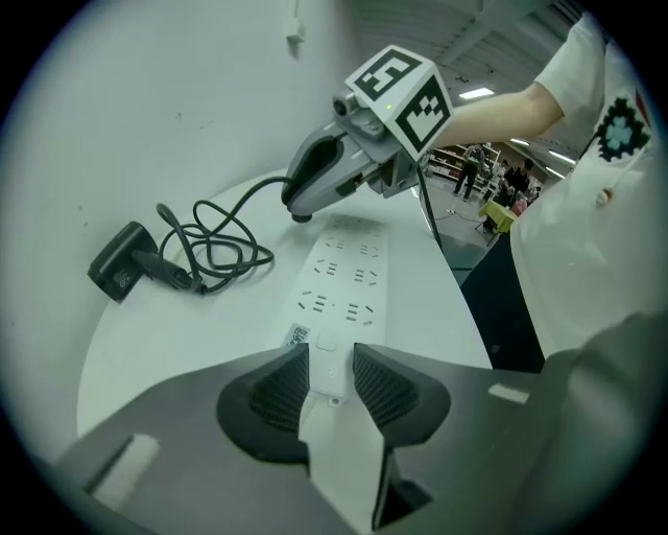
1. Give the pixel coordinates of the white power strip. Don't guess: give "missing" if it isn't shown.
<343, 277>
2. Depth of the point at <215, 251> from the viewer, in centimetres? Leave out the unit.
20.4
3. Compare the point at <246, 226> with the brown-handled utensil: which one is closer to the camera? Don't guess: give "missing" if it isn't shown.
missing
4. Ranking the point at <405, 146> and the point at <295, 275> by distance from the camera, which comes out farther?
point at <295, 275>
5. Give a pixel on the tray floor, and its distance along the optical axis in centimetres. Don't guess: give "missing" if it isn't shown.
missing
